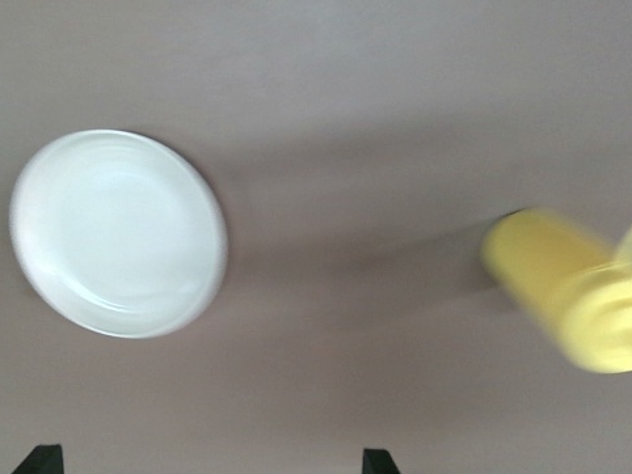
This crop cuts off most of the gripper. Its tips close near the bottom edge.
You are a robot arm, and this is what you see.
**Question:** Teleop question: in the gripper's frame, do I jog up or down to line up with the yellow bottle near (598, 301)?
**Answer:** up

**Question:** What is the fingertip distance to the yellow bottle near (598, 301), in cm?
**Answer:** 25.1 cm

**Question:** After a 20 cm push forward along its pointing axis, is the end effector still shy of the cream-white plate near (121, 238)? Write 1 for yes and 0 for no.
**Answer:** 1

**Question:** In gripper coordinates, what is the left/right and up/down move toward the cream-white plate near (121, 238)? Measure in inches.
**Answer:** 4.4 in left / 2.2 in up

